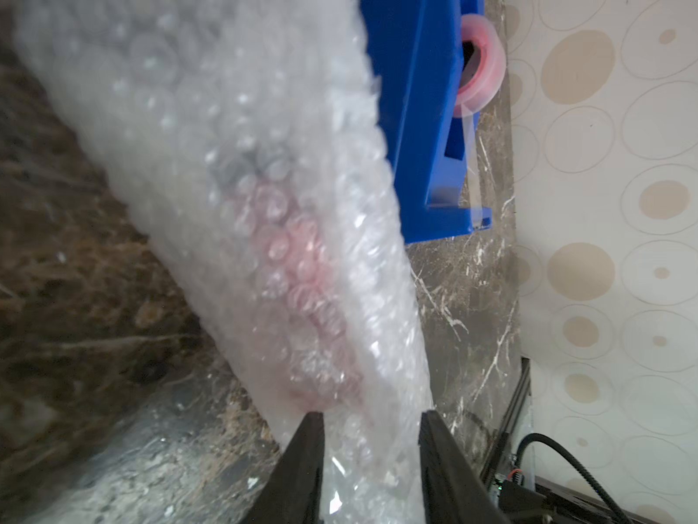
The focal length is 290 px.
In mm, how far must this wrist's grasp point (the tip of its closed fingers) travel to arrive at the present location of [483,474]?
398

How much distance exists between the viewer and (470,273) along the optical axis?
1.127 ft

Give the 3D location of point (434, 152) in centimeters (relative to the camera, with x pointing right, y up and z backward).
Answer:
(4.8, 5.7, -16.1)

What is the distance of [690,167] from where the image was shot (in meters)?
0.408

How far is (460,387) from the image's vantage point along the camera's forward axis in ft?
1.051

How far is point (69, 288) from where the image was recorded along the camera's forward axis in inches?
3.67

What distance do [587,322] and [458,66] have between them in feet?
1.925

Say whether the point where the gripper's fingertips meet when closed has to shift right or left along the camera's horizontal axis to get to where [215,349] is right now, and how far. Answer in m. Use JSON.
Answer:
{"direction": "left", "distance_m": 0.061}

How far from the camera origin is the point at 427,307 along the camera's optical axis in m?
0.263

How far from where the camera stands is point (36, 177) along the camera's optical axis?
0.088 m

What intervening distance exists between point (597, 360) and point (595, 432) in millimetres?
147

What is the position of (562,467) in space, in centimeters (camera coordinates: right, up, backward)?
(47.0, -42.0, -61.0)

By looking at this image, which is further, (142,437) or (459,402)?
(459,402)

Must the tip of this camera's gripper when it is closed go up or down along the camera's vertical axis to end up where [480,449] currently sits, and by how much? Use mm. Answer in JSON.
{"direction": "down", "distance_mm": 179}

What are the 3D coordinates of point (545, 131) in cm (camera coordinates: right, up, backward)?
(37.0, 22.9, -52.3)

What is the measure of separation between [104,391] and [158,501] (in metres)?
0.044

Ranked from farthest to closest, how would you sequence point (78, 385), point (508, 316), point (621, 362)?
point (621, 362) → point (508, 316) → point (78, 385)

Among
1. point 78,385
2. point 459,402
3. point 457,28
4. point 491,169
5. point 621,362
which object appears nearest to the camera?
point 78,385

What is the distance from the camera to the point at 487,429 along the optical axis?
396 millimetres

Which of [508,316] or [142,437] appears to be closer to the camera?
[142,437]

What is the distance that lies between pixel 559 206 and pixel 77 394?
0.662 metres

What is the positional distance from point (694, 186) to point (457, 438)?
510mm

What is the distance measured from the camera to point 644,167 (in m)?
0.443

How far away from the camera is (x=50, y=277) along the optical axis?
9.1cm

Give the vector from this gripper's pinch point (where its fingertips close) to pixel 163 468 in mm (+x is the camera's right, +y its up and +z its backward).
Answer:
(-73, -19, -16)

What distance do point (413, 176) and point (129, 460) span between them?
0.554 ft

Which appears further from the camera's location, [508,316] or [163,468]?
[508,316]
